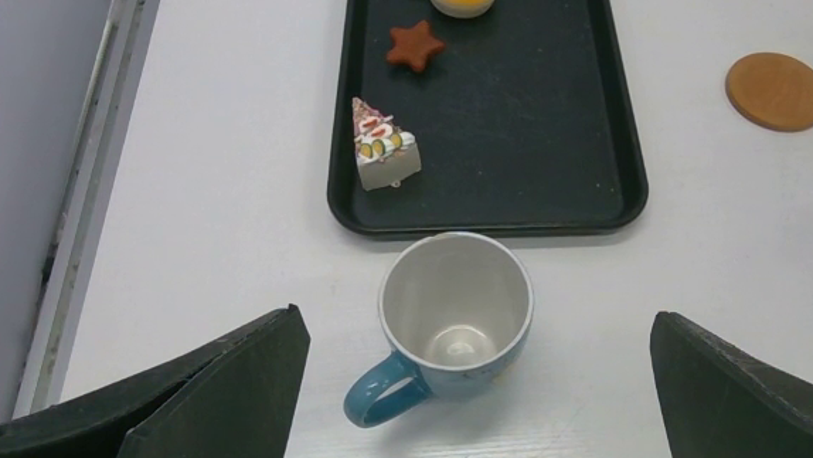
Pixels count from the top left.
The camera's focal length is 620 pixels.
1. If the arm was aimed at the round cookie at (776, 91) but stopped at the blue cup, on which side of its target did it miss, right or left?
Left
2. When the round cookie is spotted before the blue cup during a straight side-to-side glance across the photo, toward which side, left or right, is the glance moving?
Left
